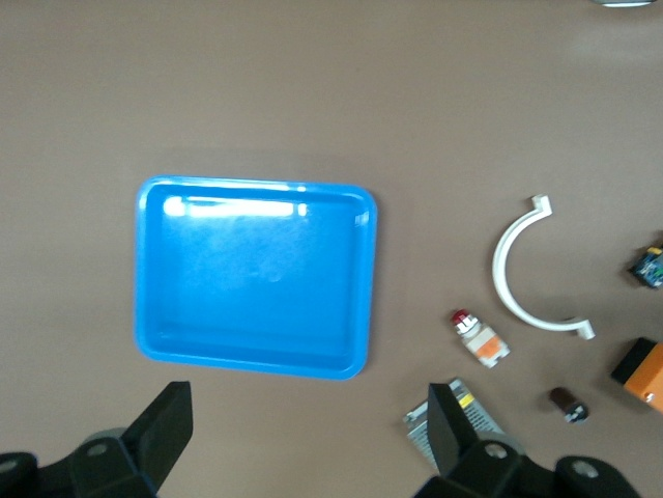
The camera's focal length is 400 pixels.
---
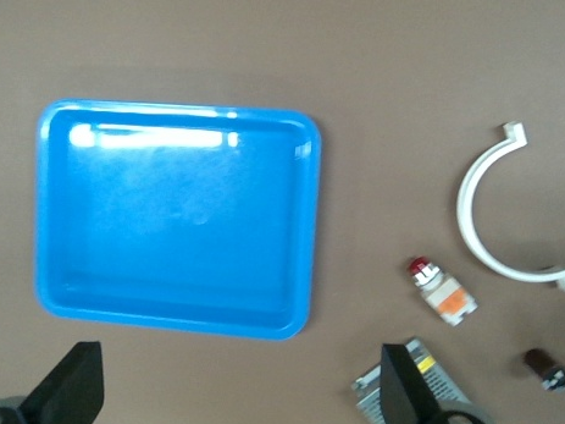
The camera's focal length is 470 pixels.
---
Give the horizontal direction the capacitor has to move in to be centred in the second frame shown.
left
